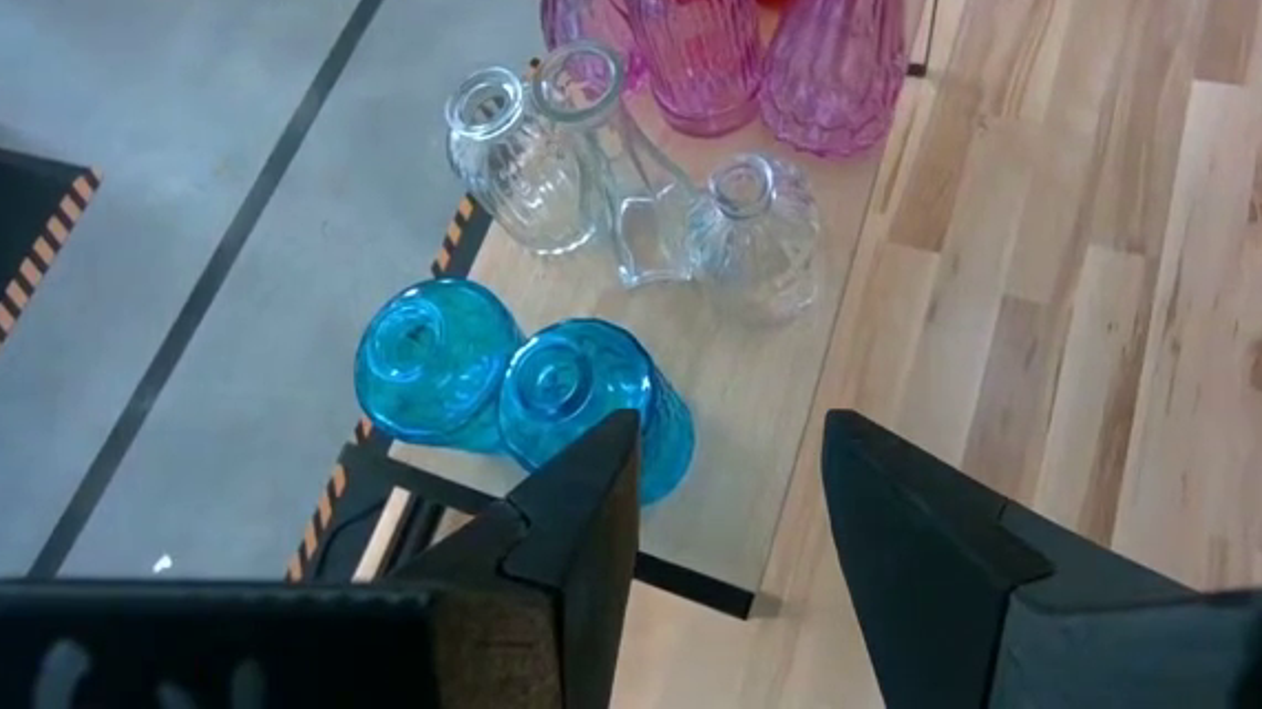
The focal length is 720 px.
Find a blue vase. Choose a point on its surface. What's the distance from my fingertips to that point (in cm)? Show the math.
Where the fingertips would meet: pixel (743, 442), depth ≈ 11.0 cm
Blue vase: pixel (443, 336), depth ≈ 27.7 cm
Forward = object depth − fingertip depth = 27.7 − 11.0 = 16.7 cm
Right of the fingertips ≈ -10.1 cm
Down from the fingertips ≈ -1.2 cm
Distance = √(forward² + right² + down²) = √(16.7² + (-10.1)² + (-1.2)²) = 19.6 cm
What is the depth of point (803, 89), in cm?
34.8
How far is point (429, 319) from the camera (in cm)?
27.8
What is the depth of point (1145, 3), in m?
0.53
